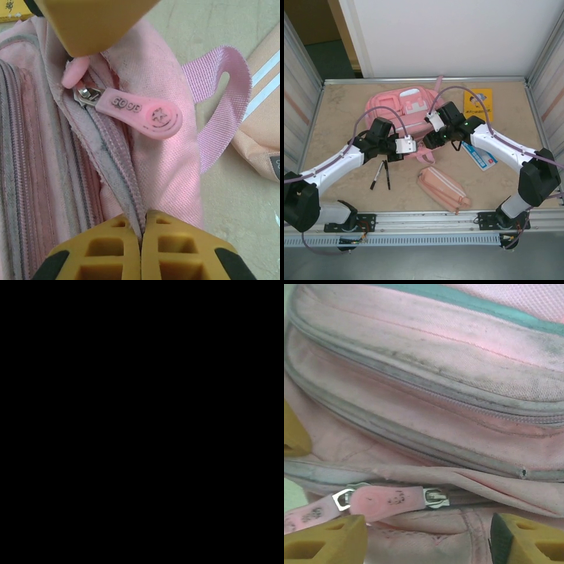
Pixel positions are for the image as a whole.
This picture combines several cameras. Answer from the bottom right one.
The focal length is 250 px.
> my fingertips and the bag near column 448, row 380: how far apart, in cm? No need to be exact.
7 cm
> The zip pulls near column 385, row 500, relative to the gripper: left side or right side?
left
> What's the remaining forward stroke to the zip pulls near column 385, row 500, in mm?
14 mm
